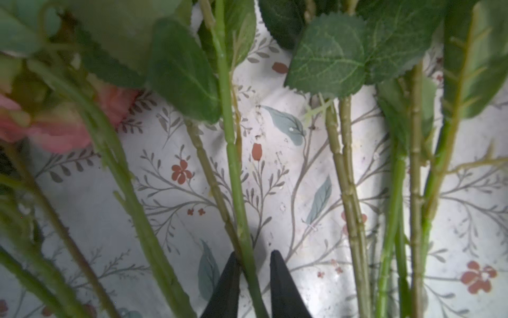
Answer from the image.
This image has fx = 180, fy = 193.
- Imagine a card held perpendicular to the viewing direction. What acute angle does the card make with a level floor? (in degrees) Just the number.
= 3
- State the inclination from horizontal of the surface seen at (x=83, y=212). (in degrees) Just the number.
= 0
